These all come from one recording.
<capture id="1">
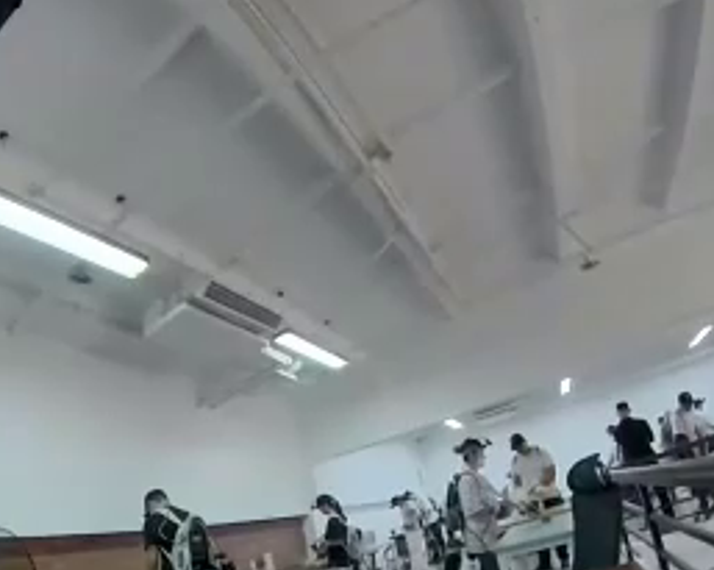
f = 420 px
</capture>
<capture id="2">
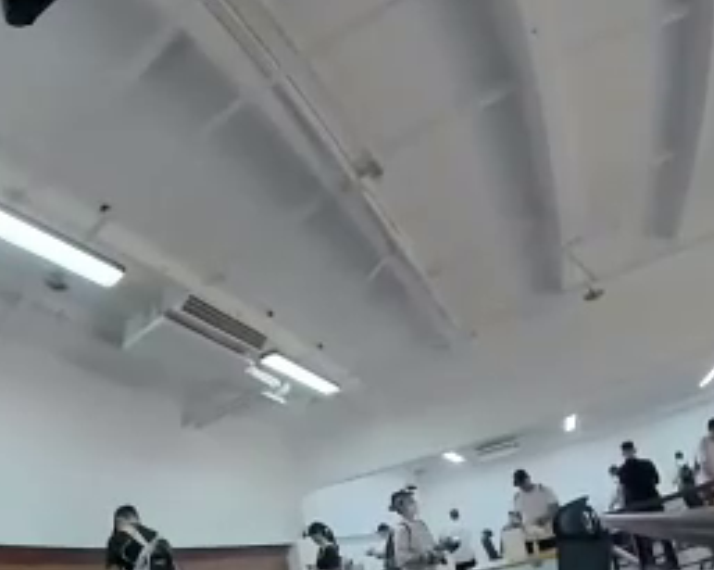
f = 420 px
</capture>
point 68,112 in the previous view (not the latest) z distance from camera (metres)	2.13
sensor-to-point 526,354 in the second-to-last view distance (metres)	4.74
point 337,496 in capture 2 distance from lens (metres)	5.07
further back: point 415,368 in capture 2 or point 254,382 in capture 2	point 415,368 in capture 2
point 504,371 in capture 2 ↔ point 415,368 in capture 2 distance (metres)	1.09
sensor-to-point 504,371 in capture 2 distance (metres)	4.63
